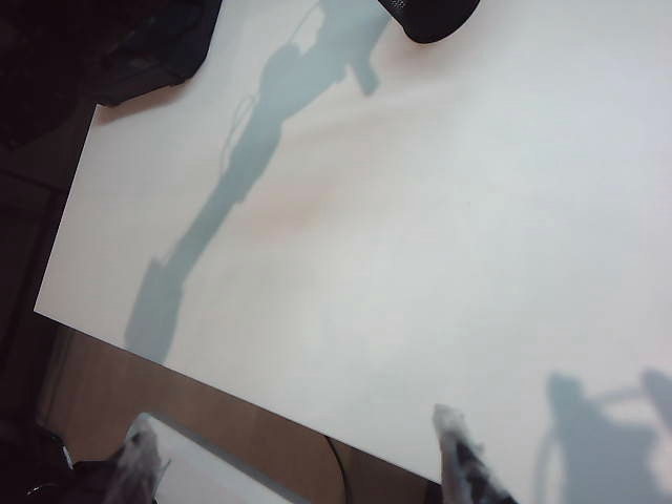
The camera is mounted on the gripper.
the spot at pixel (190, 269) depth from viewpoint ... 0.598 m
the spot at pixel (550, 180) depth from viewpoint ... 0.331 m
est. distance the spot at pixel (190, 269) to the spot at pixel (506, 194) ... 0.403 m
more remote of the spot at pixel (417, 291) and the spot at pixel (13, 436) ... the spot at pixel (13, 436)
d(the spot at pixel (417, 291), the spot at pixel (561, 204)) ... 0.121 m
